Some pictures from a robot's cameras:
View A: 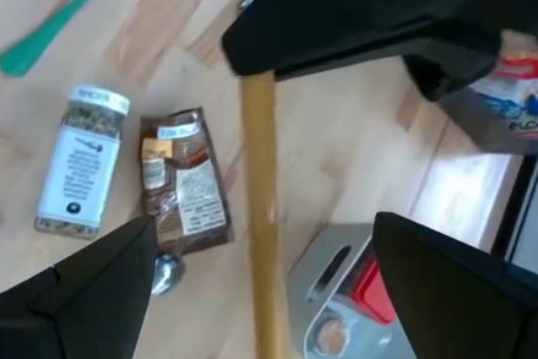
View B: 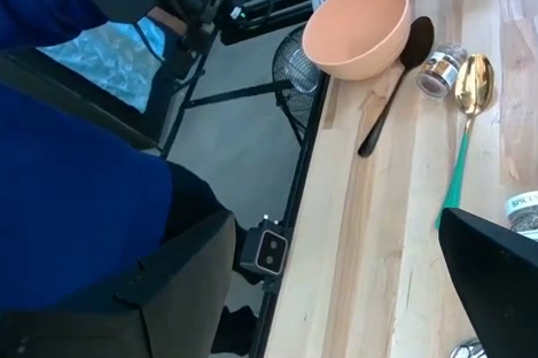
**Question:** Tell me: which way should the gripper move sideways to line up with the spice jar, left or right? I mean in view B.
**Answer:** right

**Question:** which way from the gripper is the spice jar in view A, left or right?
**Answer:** left

